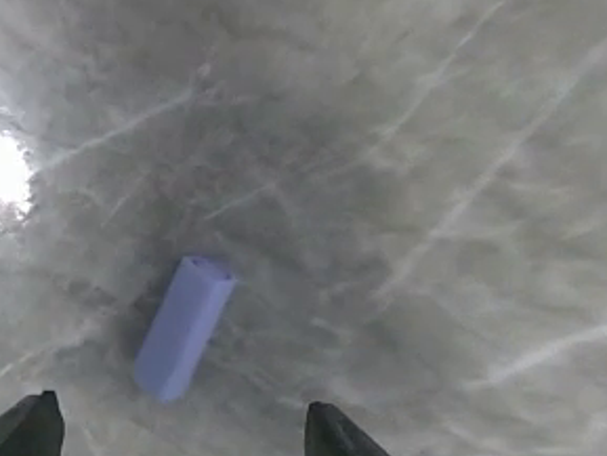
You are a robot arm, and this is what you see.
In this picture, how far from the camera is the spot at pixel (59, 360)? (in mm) roughly 178 mm
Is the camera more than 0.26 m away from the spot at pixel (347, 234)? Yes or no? no
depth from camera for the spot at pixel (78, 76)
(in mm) roughly 159 mm
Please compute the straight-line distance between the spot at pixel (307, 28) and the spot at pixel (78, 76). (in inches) roughly 1.8 in
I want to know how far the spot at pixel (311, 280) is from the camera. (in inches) roughly 7.1 in
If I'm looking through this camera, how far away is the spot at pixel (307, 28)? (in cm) roughly 16.3 cm
